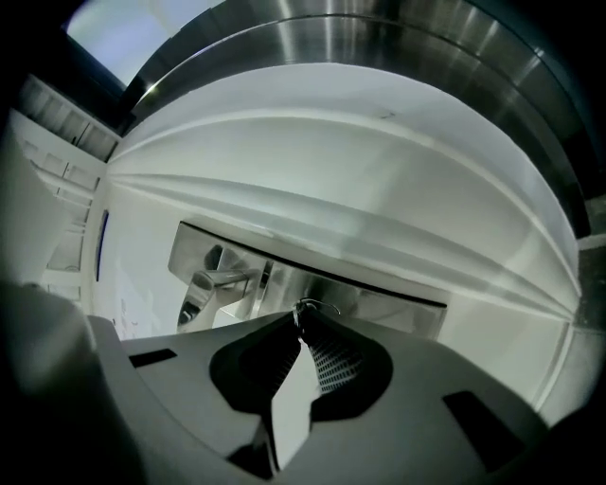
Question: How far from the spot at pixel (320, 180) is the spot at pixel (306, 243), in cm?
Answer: 5

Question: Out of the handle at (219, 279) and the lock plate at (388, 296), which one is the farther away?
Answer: lock plate

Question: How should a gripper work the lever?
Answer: Hold it near its free end and turn it gently, without forcing it.

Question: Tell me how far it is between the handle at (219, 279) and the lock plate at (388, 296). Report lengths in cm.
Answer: 13

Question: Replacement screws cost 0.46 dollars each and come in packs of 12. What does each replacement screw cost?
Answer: Each replacement screw costs 0.46 dollars.

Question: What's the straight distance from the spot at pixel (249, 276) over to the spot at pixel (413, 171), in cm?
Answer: 15

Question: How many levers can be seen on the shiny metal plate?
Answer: Just one

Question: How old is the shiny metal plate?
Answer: The photo doesn't show how old the metal plate is, so I can't tell.

